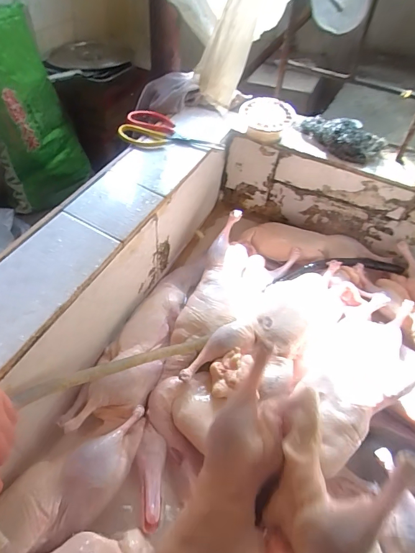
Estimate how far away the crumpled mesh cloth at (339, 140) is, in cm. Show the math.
Edges: (308, 117), (372, 162)
Real span ≈ 14.1 cm
Span in pixels = √((372 - 308)² + (162 - 117)²) = 78 px
Focal length ≈ 370 px
Distance from the camera = focal length · real span / span in pixels = 370 · 14.1 / 78 = 66.9 cm
